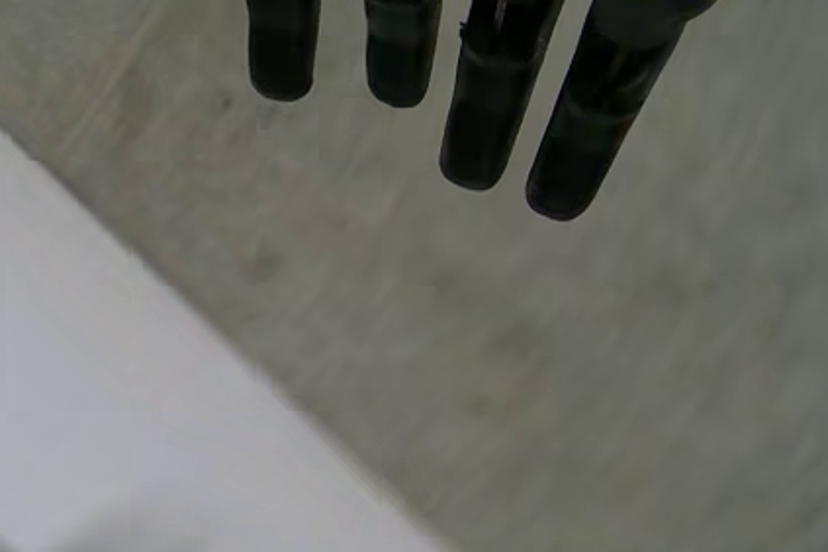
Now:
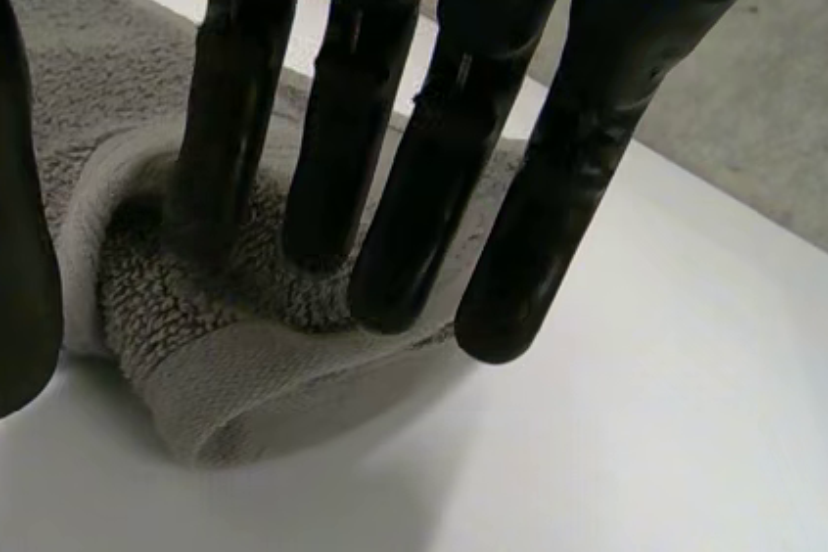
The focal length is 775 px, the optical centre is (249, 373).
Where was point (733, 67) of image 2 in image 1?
[472, 501]
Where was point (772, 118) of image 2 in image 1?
out of view
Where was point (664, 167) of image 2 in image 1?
out of view
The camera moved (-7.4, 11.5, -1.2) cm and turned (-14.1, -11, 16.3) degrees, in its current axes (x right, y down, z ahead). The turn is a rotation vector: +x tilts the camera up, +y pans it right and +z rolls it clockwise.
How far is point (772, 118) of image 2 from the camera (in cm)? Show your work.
Same point in image 1: out of view, so can't triangulate
Estimated depth ≈ 56.9 cm
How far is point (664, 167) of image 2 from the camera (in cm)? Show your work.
Same point in image 1: out of view, so can't triangulate
Estimated depth ≈ 56.4 cm
